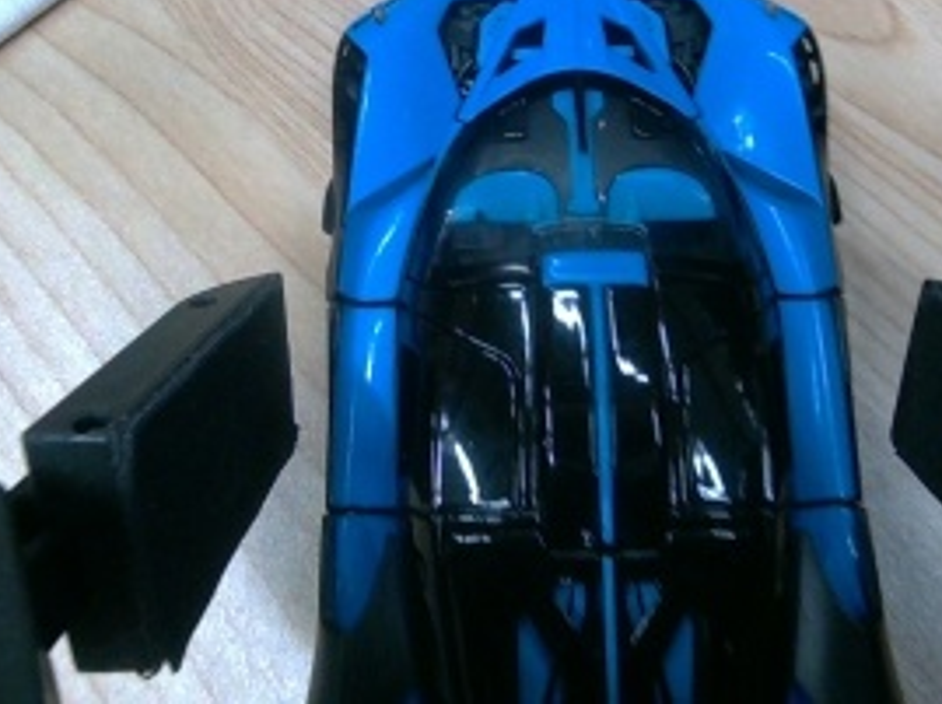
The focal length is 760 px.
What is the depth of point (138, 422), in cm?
6.1
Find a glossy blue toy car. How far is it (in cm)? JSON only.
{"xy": [597, 537], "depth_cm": 7.3}
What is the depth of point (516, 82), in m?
0.086
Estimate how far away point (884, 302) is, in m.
0.117
